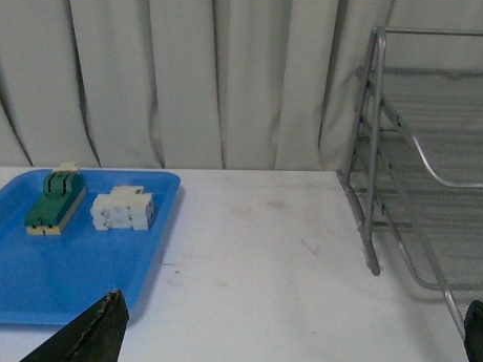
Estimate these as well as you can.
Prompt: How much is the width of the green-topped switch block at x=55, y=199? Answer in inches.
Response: 2.2

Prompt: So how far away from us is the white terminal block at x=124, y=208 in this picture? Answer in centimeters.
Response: 57.7

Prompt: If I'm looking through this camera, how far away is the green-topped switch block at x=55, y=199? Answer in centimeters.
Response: 60.1

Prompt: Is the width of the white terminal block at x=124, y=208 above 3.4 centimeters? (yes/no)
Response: Yes.

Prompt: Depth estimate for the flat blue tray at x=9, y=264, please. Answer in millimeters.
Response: 525

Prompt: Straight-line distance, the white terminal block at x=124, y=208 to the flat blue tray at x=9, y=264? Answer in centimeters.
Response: 15.7

